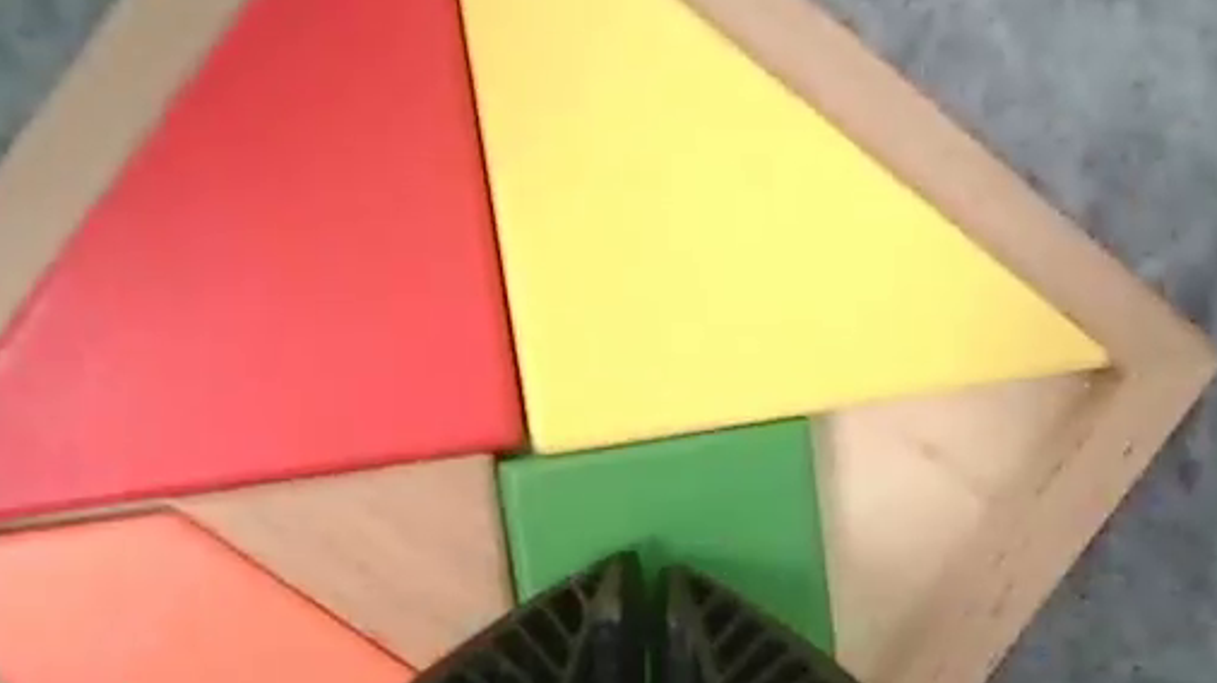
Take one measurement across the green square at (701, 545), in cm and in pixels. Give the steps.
Physical size ≈ 3.5 cm
Endpoints: (512, 565), (820, 534)
Size in pixels = sqrt((820 - 512)^2 + (565 - 534)^2) = 310 px
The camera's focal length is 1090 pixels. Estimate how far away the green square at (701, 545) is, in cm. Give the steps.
Depth = focal length * physical size / size in pixels = 1090 * 3.5 / 310 = 12.3 cm
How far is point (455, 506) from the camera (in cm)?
12.1
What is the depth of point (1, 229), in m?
0.11
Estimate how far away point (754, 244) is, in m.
0.12
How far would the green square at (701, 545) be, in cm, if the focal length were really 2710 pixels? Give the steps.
Depth = focal length * physical size / size in pixels = 2710 * 3.5 / 310 = 30.6 cm
